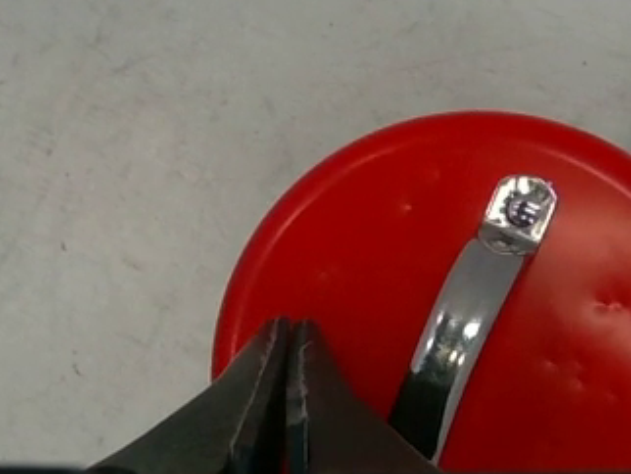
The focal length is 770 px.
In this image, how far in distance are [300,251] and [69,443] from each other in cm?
22.7

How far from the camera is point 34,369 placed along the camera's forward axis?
0.347m

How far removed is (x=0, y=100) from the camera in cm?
38.0

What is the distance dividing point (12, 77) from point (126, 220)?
0.100 m

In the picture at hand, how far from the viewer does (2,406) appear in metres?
0.348

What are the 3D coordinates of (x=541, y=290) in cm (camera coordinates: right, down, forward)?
(4.1, 1.0, 14.0)

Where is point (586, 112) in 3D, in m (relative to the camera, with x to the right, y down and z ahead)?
(0.109, -0.050, 0.308)

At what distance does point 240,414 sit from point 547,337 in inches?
2.67

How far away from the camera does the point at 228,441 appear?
3.41 inches

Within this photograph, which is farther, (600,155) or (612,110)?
(612,110)

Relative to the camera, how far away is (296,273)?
0.155 metres

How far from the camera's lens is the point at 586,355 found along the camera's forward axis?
13.8cm

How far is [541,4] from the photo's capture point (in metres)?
0.322

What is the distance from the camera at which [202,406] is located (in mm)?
99

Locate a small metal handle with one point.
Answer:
[469, 312]

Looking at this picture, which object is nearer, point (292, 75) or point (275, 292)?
point (275, 292)

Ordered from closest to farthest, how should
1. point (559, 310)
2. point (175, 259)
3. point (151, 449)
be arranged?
point (151, 449) → point (559, 310) → point (175, 259)

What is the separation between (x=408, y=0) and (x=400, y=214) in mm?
212
